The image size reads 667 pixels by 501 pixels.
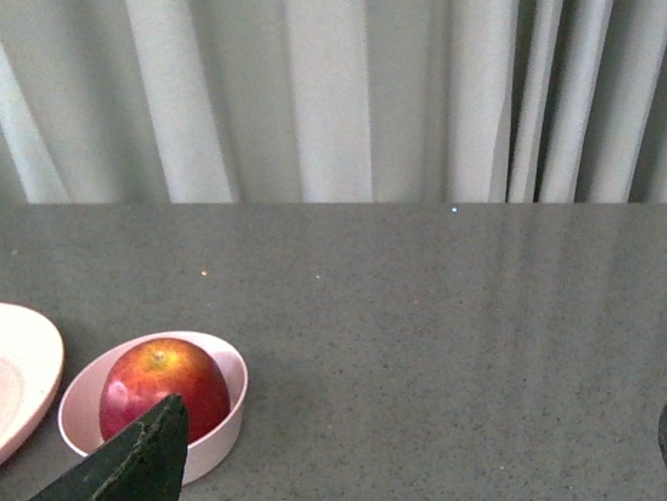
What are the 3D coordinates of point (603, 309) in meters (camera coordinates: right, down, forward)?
(0.253, 0.055, 0.513)

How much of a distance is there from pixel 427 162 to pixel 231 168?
0.820 feet

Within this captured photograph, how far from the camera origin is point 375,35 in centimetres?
62.7

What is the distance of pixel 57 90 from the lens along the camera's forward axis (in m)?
0.70

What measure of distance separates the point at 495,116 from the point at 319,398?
0.39 meters

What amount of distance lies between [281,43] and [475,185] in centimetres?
28.4

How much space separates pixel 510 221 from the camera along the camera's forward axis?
2.255 feet

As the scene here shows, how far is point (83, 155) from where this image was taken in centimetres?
75.1

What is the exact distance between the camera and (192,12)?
2.134ft

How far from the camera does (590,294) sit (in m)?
0.54

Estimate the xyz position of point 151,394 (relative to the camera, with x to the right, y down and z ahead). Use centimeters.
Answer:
(-10.9, 8.7, 34.7)

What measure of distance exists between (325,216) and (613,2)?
39.4 centimetres

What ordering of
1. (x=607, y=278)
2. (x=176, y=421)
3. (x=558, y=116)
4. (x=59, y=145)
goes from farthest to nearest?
(x=59, y=145) > (x=558, y=116) > (x=607, y=278) > (x=176, y=421)

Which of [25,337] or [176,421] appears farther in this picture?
[25,337]

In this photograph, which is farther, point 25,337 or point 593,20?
point 593,20

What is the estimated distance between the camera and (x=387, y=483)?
0.36 meters

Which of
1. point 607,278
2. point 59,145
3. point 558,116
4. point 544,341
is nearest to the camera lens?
point 544,341

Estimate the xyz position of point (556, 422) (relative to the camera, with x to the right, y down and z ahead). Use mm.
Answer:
(162, 126, 398)

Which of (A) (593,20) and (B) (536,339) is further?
(A) (593,20)

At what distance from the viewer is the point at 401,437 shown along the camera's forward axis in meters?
0.40

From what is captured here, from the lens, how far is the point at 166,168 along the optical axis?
2.452 ft

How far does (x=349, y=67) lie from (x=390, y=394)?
380 millimetres

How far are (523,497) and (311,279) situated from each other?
12.03 inches
